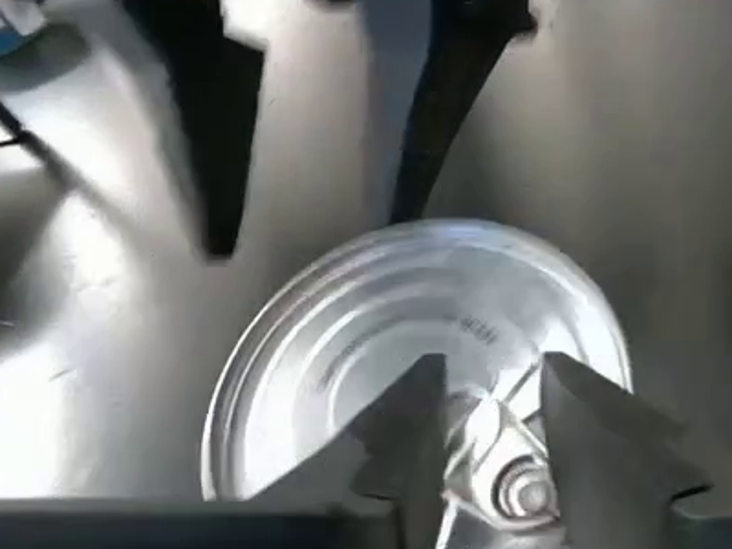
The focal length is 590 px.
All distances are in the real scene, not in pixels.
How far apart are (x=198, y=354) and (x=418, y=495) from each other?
11.7 centimetres

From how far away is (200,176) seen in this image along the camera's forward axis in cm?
16.6

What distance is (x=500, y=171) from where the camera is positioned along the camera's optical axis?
0.17m

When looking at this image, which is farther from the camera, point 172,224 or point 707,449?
point 172,224

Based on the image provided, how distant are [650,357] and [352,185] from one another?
0.347 ft

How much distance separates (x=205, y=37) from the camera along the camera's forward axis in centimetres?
17.1

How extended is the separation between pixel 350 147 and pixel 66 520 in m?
0.18

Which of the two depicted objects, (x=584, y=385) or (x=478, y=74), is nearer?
(x=584, y=385)

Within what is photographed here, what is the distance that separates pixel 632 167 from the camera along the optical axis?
0.16m

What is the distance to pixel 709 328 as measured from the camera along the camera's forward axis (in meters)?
0.12

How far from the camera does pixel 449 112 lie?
0.14 m

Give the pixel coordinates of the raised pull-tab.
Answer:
[484,425]

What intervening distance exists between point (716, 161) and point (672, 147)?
1.3 centimetres

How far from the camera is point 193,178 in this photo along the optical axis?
0.543ft

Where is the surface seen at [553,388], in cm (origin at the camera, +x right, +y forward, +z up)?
(3.0, 9.2, -1.8)

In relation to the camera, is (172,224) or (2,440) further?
(172,224)

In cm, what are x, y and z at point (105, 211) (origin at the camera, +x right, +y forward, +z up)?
(-9.3, 22.8, 2.3)

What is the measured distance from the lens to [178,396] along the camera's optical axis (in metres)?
0.17
